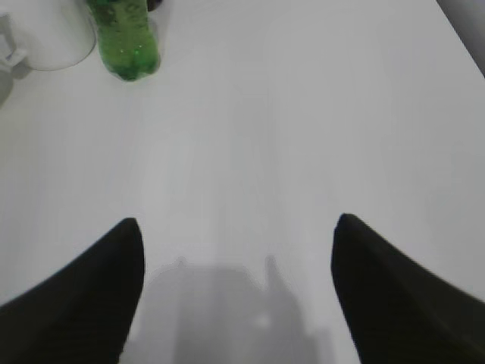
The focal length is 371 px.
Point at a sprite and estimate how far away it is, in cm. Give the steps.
Location: (125, 38)
Edge pixels: (98, 43), (152, 29)
Span in pixels = sqrt((152 - 98)**2 + (43 - 29)**2) = 56 px
Physical span ~ 5.1 cm
Depth = focal length * physical span / span in pixels = 371 * 5.1 / 56 = 33.8 cm
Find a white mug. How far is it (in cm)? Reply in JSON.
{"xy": [42, 34], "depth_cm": 35.0}
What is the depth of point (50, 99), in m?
0.362
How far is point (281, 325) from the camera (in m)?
0.250
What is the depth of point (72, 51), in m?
0.379
